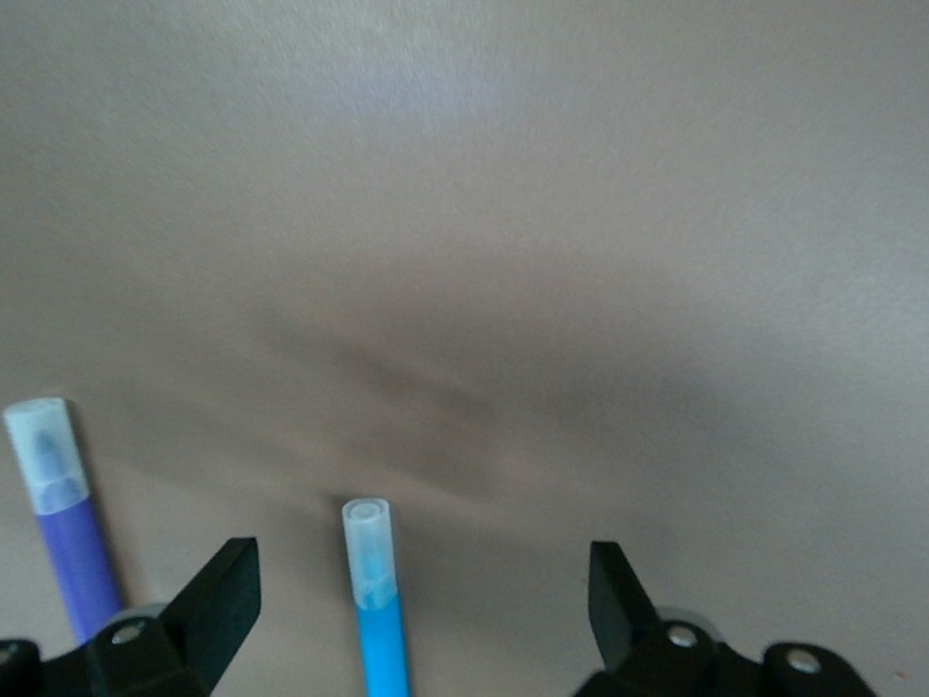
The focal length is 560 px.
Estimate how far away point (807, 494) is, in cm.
18.8
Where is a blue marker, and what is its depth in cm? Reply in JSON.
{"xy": [376, 588], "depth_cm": 19.2}
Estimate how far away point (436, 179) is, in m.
0.161
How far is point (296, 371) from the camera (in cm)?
17.9
